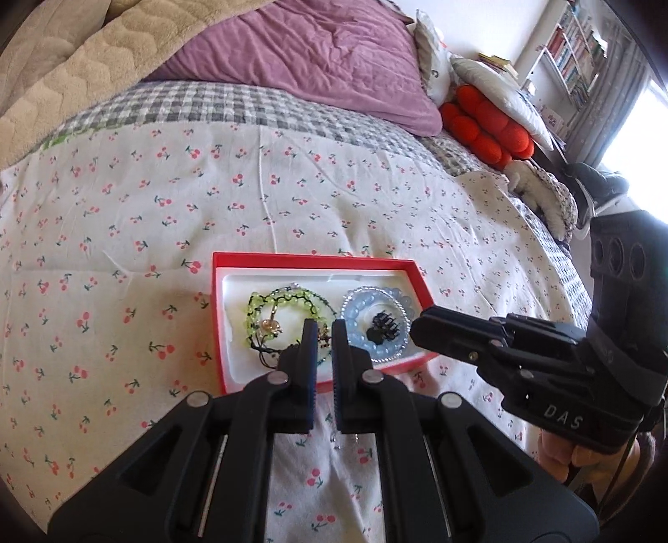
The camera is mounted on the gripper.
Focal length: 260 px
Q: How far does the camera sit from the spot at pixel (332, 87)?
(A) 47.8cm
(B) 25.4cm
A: (A)
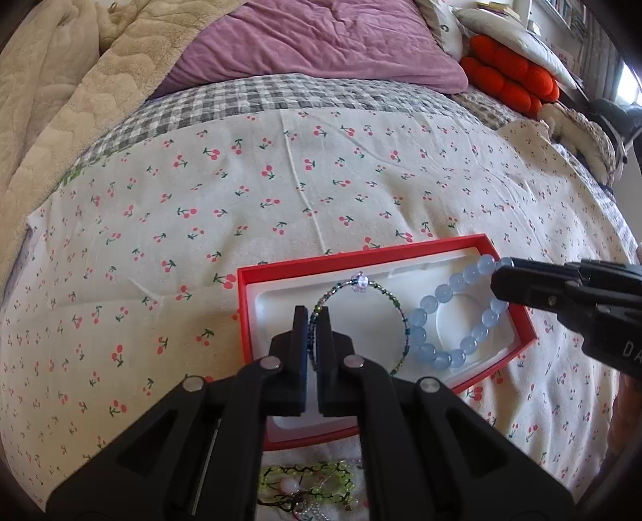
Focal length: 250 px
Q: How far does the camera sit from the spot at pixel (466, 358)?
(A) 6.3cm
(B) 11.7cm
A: (B)
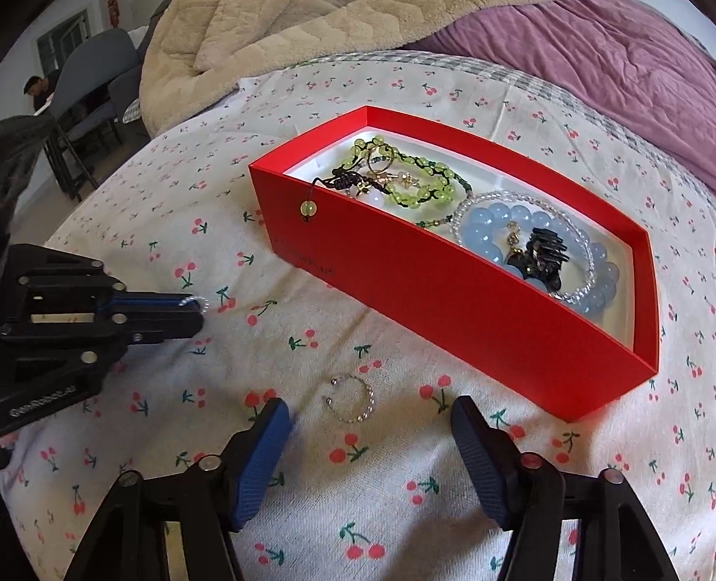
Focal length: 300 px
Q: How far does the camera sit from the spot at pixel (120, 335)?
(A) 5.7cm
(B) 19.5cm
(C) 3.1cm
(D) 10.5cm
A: (D)
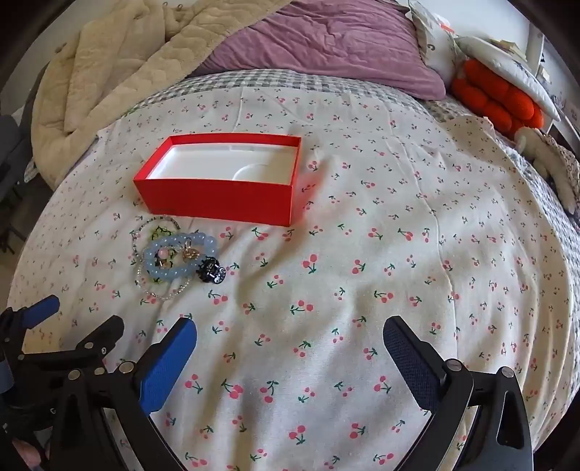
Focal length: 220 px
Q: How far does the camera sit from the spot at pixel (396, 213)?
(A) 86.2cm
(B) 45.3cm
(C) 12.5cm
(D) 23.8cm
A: (D)
